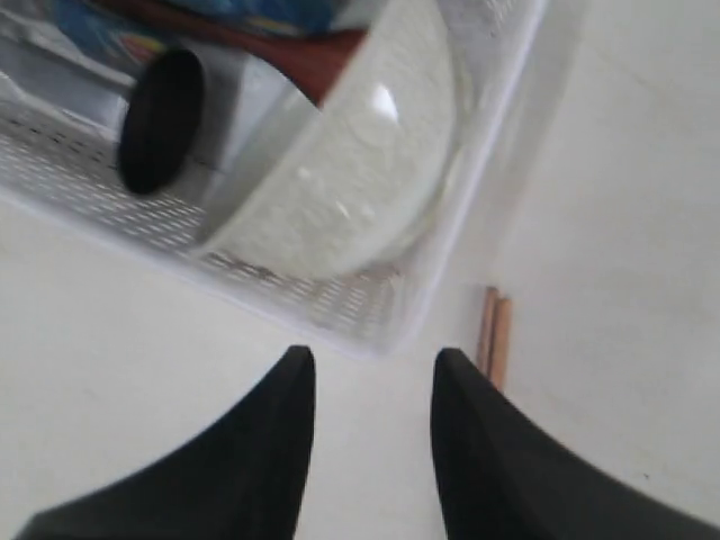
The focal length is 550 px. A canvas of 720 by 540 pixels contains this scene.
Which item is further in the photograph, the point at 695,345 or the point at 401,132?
the point at 695,345

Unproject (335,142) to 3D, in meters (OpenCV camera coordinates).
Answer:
(-0.006, -0.027, 0.143)

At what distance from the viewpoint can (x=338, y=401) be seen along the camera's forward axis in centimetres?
27.4

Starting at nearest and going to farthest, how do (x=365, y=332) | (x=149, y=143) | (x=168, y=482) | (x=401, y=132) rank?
(x=168, y=482), (x=401, y=132), (x=149, y=143), (x=365, y=332)

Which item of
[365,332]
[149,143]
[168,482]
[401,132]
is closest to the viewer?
[168,482]

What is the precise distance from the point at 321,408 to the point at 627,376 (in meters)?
0.142

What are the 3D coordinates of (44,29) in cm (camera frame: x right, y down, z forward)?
(-11.9, -8.2, 21.1)

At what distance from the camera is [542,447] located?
7.9cm

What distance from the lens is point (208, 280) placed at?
0.278 m

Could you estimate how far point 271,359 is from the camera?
27.7 cm

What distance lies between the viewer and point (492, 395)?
94 millimetres

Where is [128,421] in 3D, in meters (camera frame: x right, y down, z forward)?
(-0.121, 0.091, 0.295)

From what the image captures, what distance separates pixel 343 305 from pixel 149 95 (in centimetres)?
12.5

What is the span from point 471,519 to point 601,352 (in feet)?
0.623

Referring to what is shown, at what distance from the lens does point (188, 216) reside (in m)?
0.256

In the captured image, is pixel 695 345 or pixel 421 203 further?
pixel 695 345

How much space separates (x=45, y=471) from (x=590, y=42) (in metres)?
0.350

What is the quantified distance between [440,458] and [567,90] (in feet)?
0.612

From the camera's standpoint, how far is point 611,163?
0.240 meters

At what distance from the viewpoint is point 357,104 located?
140 millimetres

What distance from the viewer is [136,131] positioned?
219 mm

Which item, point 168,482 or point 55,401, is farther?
point 55,401

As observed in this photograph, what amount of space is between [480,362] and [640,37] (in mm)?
155
